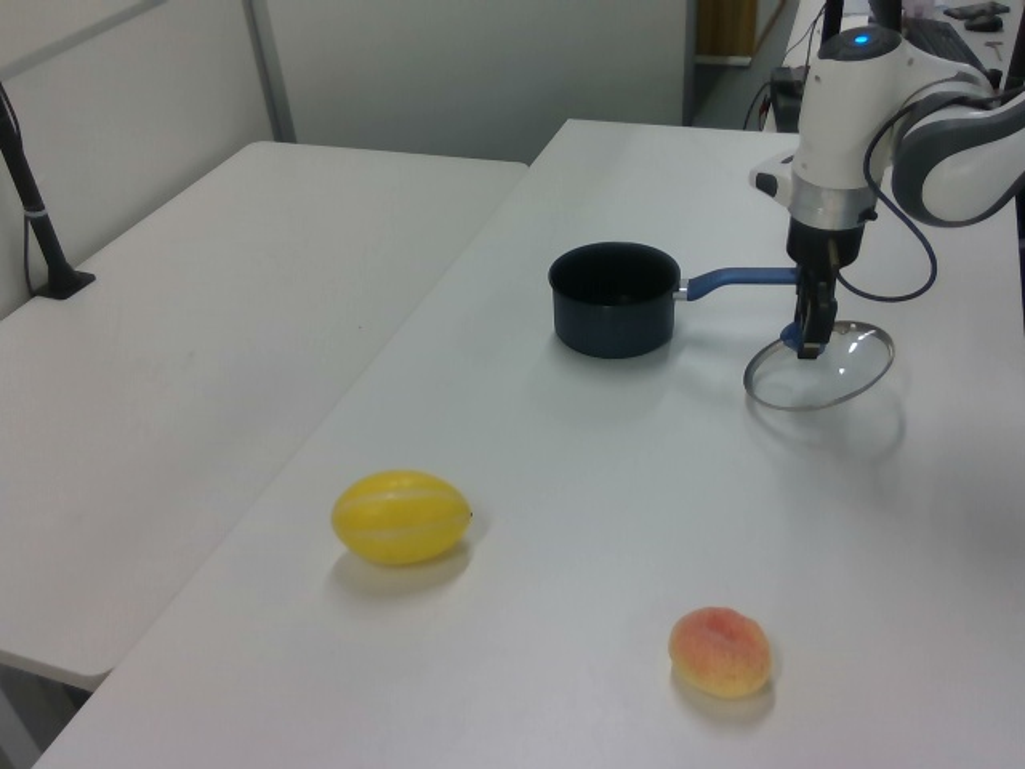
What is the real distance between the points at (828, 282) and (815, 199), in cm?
10.5
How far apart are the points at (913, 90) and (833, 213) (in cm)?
13.2
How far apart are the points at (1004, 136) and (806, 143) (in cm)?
18.5
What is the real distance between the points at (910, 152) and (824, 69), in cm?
11.5
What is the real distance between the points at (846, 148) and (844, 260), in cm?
13.8
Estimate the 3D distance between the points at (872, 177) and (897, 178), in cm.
8.5
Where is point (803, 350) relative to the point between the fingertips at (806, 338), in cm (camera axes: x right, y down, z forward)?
-1.4, 1.4, -3.4
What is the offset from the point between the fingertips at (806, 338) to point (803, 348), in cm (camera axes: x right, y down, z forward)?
-1.4, 1.2, -3.5
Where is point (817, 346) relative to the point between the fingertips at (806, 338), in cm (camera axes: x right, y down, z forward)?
-0.2, 1.1, -4.9
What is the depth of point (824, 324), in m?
1.03
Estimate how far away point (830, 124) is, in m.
0.90
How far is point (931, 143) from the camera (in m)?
0.83
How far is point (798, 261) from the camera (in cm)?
102.6
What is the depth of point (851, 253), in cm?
100.8
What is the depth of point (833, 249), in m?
1.00
